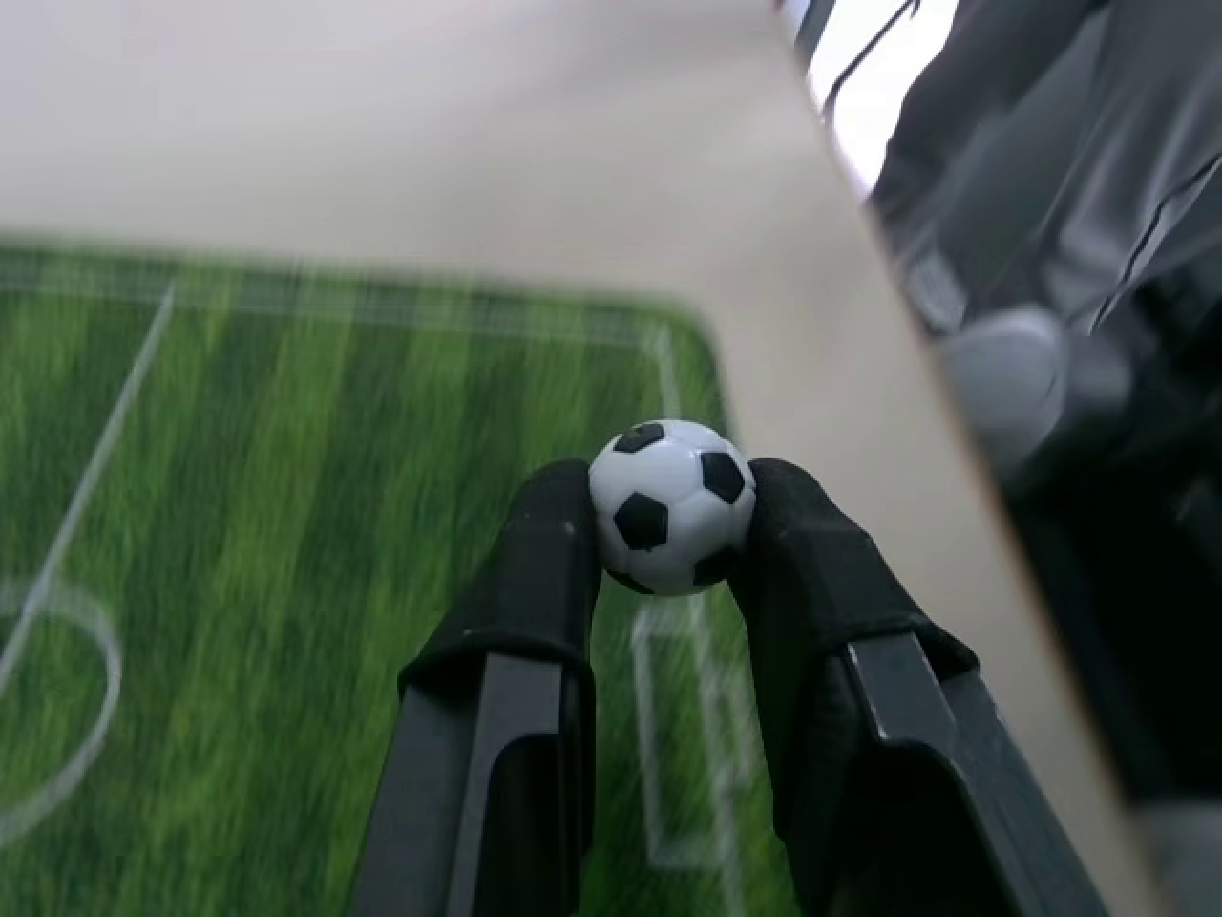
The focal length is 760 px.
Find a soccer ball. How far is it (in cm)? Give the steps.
Position in the image: (669, 505)
Opposite edges: (672, 421), (672, 595)
Size in the image = 595 - 421 = 174 px
Physical size ≈ 2.1 cm
Distance = focal length · physical size / size in the image = 760 · 2.1 / 174 = 9.2 cm
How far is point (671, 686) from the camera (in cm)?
11.9
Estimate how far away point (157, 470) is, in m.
0.133
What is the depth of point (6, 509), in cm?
12.6
